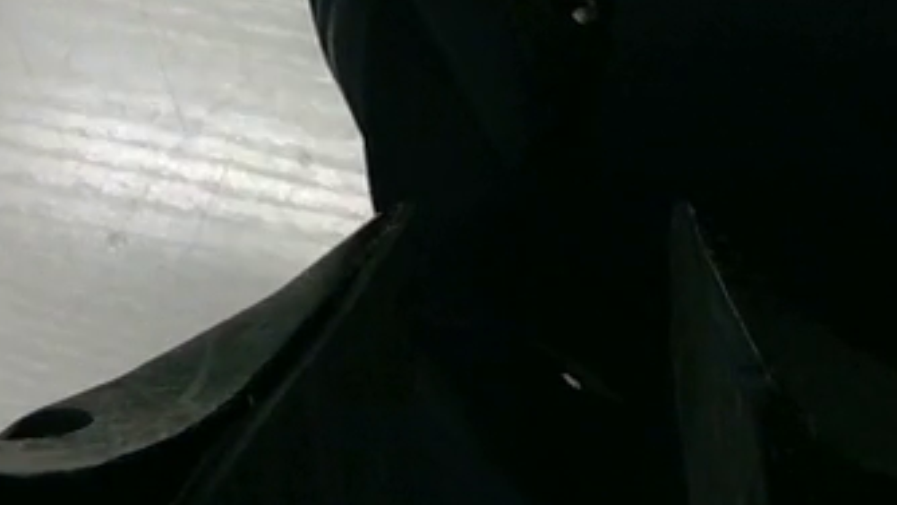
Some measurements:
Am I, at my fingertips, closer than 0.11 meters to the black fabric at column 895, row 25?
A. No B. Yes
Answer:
B. Yes
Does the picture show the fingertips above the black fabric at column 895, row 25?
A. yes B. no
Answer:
B. no
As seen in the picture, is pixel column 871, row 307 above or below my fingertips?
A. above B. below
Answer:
B. below
